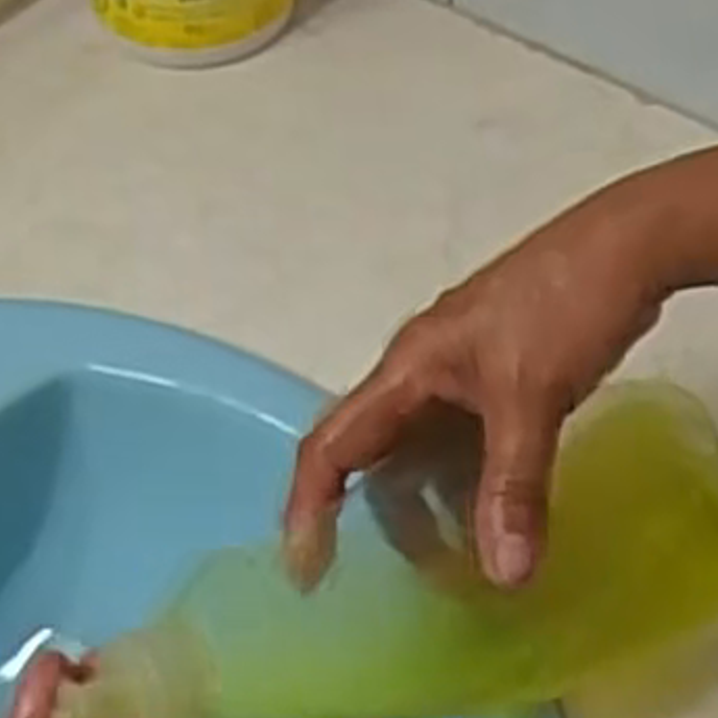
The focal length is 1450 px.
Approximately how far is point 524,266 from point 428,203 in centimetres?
24.7

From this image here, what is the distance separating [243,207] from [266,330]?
7.6cm

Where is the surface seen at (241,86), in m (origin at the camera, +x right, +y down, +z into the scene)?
(-0.061, -0.140, 0.732)

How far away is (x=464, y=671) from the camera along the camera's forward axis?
1.463 feet

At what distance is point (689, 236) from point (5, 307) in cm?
31.0

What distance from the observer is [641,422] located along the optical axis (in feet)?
1.66

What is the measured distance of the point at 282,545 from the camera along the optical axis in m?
0.44

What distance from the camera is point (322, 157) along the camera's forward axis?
2.294 ft

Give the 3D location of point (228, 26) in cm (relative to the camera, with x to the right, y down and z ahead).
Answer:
(-6.7, -17.1, 73.2)

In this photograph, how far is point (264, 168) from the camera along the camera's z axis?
2.271 ft

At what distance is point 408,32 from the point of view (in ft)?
2.56

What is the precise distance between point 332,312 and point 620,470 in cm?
18.1

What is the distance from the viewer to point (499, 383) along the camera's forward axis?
43.4 centimetres

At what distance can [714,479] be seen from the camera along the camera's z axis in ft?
1.67

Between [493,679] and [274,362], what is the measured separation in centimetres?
20.9

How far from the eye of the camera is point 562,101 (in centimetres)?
72.8

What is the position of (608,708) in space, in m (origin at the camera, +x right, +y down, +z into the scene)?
(0.086, 0.118, 0.514)
